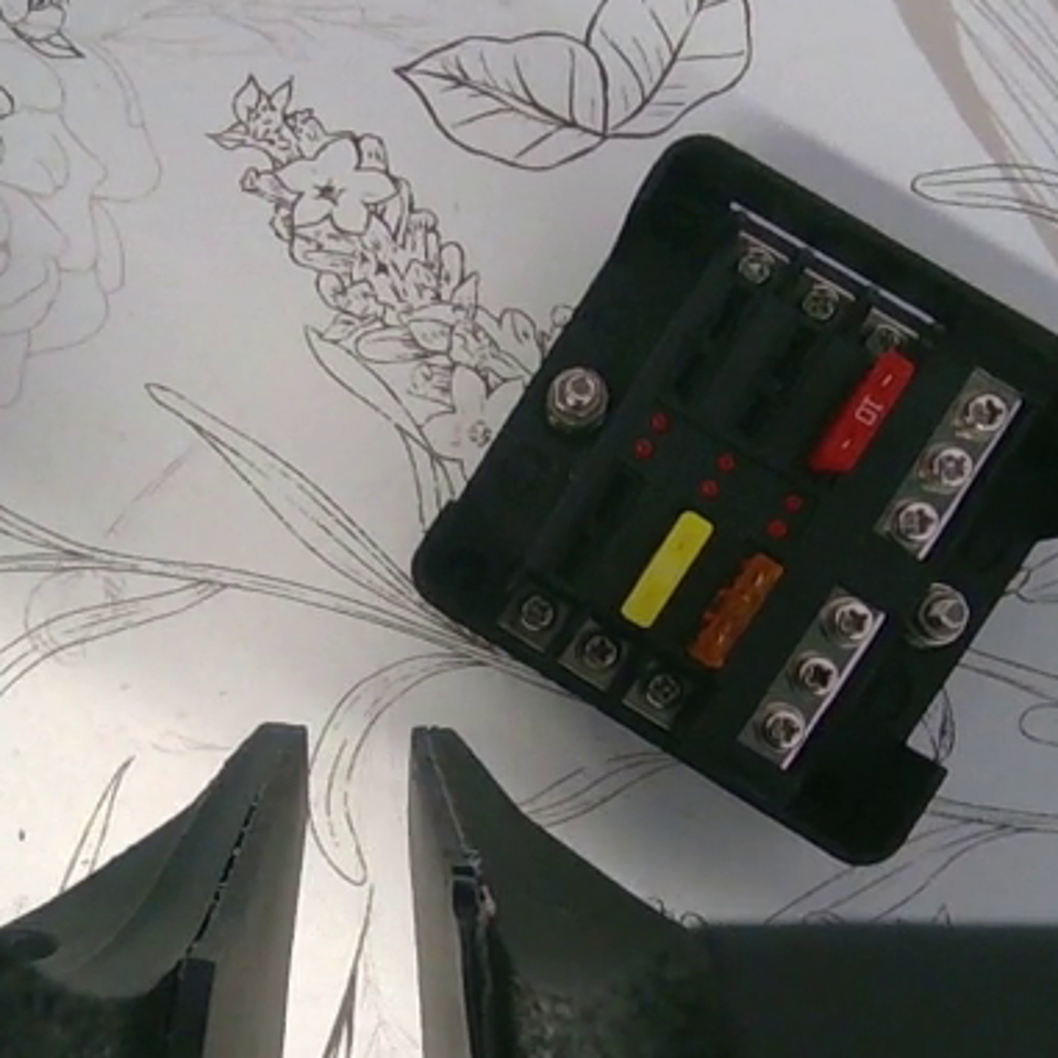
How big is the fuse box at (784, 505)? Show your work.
Real span ≈ 8.7 cm
Opposite edges: (642, 737), (934, 265)
Span in the image = √((934 - 642)² + (737 - 265)²) = 555 px
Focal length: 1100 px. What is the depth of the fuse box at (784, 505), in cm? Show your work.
Depth = focal length × real span / span in the image = 1100 × 8.7 / 555 = 17.2 cm
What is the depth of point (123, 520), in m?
0.212
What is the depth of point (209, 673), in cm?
21.1
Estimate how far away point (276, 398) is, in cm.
20.9
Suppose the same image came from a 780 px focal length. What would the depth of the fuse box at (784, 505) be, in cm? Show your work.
Depth = focal length × real span / span in the image = 780 × 8.7 / 555 = 12.2 cm
